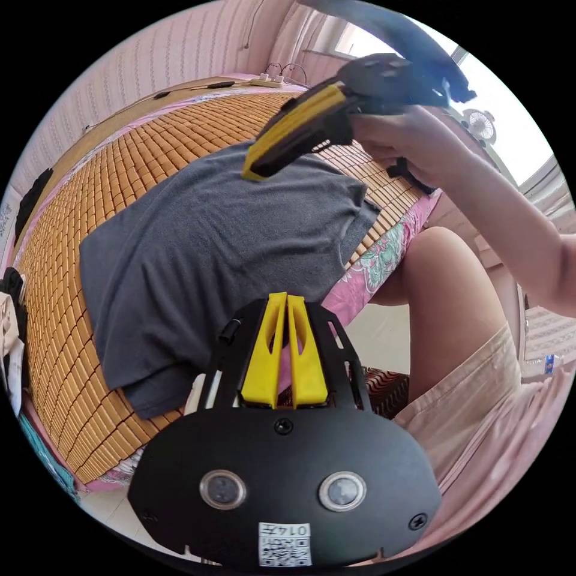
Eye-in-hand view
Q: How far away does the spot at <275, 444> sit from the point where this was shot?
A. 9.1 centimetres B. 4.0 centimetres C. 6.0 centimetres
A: B
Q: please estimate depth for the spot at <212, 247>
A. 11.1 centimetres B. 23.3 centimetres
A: B
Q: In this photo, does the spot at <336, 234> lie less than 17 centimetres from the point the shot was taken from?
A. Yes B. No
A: B
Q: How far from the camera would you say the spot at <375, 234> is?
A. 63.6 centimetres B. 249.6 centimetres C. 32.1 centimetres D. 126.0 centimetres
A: C
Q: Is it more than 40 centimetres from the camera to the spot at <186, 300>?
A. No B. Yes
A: A
